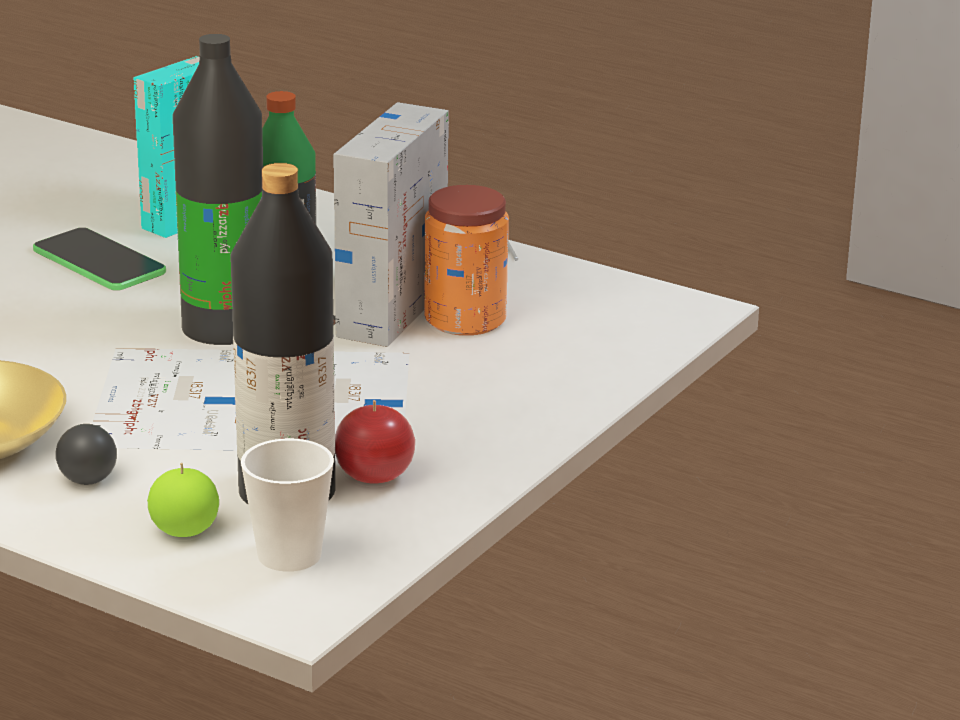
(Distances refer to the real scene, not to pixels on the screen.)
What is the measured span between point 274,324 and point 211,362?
361 mm

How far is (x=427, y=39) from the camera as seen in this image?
527.2cm

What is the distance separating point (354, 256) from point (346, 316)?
0.07 meters

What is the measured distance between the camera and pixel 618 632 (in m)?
3.15

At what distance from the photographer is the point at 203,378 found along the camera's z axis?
7.711 ft

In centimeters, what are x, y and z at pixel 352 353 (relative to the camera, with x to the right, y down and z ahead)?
(-12.9, -0.7, 240.5)

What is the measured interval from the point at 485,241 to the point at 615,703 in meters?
0.83

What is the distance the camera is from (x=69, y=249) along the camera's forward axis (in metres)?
2.60

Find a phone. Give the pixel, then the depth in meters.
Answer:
[99,258], 2.584 meters

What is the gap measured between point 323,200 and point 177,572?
823 millimetres

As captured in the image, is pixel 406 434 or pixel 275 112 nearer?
pixel 406 434

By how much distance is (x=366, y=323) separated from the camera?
7.928ft

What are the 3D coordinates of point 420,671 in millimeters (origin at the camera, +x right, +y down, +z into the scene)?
(-76, 400, 3056)

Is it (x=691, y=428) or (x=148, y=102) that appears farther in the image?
(x=691, y=428)

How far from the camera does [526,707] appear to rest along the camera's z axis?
117.67 inches

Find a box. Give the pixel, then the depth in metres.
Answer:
(385, 220), 2.357 metres

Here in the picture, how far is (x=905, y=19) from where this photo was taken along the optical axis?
3.91 m

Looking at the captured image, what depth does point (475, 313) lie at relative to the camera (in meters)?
2.43

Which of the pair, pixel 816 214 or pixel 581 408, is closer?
pixel 581 408
